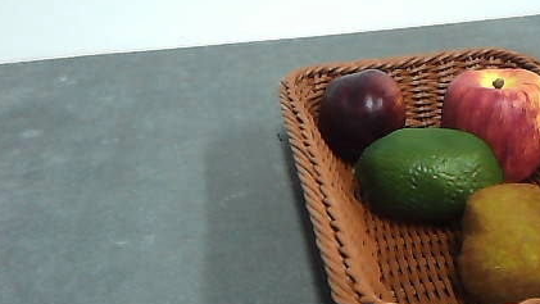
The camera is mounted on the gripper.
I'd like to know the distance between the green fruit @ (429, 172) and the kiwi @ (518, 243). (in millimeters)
73 mm.
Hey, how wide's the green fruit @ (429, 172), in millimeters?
56 mm.
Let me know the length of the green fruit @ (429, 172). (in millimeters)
85 mm.
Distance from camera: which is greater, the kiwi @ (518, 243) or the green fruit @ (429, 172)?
The green fruit.
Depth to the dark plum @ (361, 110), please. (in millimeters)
383 mm.
